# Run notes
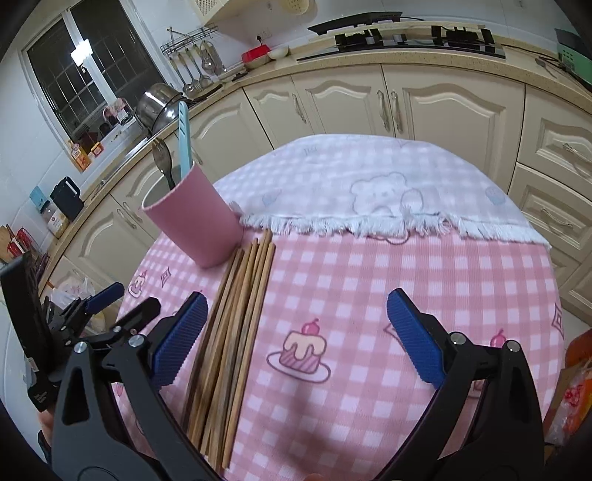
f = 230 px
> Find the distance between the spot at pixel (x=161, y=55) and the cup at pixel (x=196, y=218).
Around 1.694 m
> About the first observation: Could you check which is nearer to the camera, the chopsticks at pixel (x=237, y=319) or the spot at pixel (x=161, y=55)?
The chopsticks at pixel (x=237, y=319)
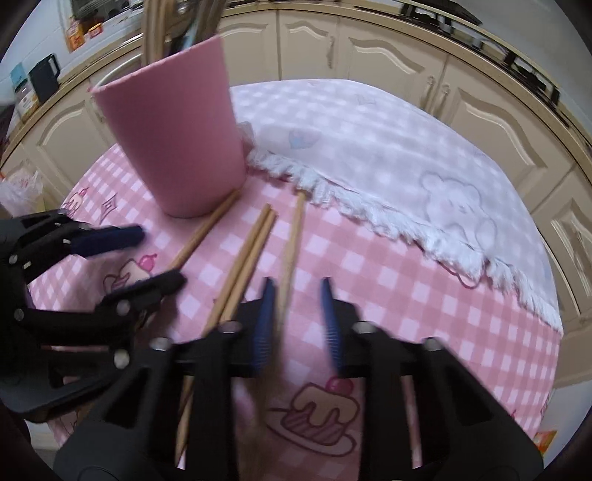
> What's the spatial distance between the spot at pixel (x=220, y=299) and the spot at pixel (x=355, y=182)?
Around 0.122 m
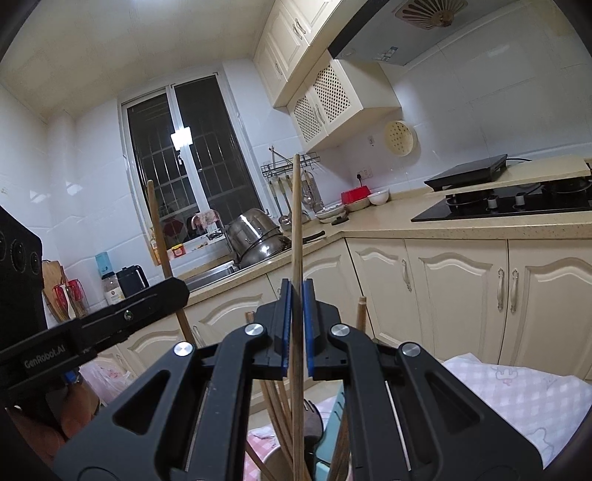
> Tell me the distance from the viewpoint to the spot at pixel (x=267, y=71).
Around 1.449 m
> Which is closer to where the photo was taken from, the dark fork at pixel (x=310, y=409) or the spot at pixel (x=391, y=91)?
The dark fork at pixel (x=310, y=409)
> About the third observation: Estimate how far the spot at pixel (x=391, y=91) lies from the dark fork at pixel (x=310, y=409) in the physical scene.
Around 1.444 m
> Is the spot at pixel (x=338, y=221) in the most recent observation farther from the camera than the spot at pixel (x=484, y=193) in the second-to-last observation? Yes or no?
Yes
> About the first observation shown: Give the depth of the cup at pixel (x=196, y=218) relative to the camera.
Around 0.223 m
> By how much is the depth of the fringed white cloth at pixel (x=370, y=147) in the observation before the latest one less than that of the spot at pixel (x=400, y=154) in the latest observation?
1.079 m
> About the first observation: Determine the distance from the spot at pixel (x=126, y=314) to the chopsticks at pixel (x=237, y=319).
Around 0.102 m
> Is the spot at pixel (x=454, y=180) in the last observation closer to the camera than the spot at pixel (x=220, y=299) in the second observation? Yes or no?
No
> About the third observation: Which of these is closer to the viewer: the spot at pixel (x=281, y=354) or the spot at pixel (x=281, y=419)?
The spot at pixel (x=281, y=354)
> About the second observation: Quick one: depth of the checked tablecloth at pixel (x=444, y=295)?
Around 0.121 m
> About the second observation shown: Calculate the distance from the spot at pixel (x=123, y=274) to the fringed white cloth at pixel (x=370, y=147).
Around 0.224 m
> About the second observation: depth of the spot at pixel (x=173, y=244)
Around 0.142 m
